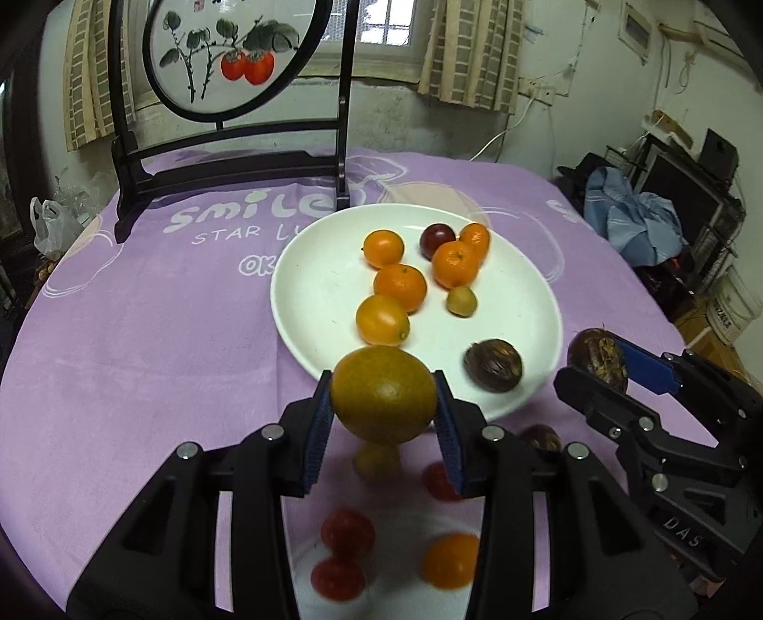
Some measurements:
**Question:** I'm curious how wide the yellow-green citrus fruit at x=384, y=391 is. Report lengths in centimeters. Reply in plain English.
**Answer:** About 3.8 centimeters, judging by the image.

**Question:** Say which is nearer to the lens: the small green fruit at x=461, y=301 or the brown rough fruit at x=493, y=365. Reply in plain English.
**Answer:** Closer: the brown rough fruit

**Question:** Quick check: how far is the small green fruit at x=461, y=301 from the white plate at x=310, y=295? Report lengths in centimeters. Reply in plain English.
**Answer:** Roughly 12.9 centimeters in a straight line.

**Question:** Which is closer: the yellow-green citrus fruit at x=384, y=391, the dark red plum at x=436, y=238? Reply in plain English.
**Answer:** The yellow-green citrus fruit is in front.

